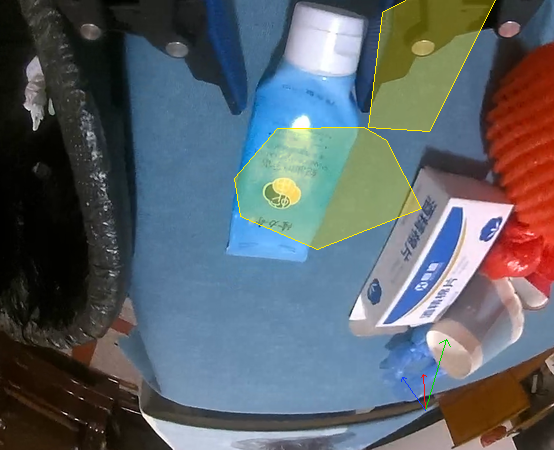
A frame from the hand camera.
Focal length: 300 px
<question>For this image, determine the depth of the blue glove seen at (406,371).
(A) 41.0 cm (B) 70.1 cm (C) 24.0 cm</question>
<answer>C</answer>
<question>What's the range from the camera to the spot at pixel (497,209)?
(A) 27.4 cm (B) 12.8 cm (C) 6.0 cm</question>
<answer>B</answer>
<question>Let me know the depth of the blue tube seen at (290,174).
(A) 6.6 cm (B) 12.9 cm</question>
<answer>B</answer>
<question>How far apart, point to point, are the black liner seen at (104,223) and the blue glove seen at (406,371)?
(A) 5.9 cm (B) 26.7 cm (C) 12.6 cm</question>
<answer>B</answer>
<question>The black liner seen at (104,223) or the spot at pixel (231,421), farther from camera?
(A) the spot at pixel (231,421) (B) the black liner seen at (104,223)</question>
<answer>A</answer>
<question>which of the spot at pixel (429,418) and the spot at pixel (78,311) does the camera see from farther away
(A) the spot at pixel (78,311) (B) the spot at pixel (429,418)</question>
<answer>B</answer>
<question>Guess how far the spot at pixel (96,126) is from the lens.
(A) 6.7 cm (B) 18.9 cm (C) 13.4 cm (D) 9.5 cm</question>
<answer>D</answer>
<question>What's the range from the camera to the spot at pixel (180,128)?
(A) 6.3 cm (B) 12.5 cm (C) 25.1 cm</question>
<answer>B</answer>
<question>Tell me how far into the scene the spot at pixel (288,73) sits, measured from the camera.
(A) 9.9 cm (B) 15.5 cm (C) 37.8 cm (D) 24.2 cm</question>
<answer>A</answer>
